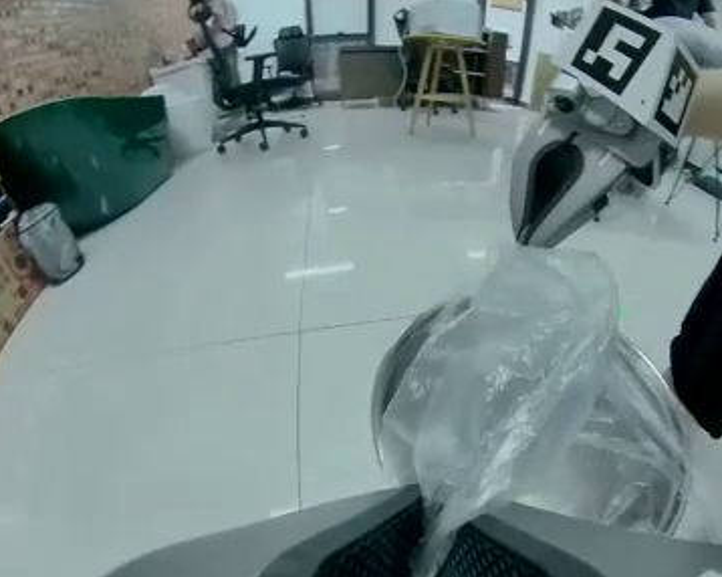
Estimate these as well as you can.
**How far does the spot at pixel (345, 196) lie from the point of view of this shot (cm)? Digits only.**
126.8

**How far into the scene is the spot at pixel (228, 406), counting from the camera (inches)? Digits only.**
21.2

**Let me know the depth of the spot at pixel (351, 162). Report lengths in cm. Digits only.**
166.3

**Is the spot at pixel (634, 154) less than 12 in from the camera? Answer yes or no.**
Yes.

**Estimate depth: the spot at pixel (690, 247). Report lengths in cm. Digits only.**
93.7

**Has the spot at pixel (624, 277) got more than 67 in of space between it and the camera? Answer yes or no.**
No.

